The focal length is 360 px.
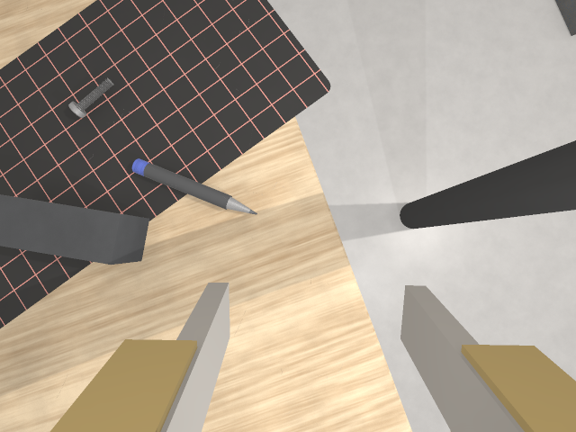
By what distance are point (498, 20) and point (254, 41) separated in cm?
122.5

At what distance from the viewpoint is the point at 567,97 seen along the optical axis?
1.208m

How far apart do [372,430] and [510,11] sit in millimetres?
1448

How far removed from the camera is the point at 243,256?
39.7 cm

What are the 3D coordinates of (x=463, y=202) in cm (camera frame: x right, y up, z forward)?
(35.6, 2.8, 72.4)

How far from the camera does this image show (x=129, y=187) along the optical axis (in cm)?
40.9

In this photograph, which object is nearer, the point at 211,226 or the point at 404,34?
the point at 211,226

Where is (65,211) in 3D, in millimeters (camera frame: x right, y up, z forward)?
(-215, 5, 344)

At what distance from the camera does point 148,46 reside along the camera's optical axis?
420 millimetres

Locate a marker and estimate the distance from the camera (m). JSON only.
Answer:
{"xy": [188, 186], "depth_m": 0.389}

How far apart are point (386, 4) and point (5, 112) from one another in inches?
49.29

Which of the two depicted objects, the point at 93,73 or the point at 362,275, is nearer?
the point at 93,73

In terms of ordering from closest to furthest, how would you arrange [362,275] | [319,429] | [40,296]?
[319,429] → [40,296] → [362,275]

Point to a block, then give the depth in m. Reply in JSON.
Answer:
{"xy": [71, 231], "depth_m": 0.342}

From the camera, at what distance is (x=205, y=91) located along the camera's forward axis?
0.413 meters

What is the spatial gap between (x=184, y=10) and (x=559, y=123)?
1302 mm

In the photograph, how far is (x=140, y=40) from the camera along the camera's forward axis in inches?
16.58

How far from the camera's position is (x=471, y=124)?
47.91 inches

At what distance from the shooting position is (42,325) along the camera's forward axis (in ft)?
1.321

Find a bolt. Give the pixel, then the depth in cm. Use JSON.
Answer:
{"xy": [90, 98], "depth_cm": 40.6}
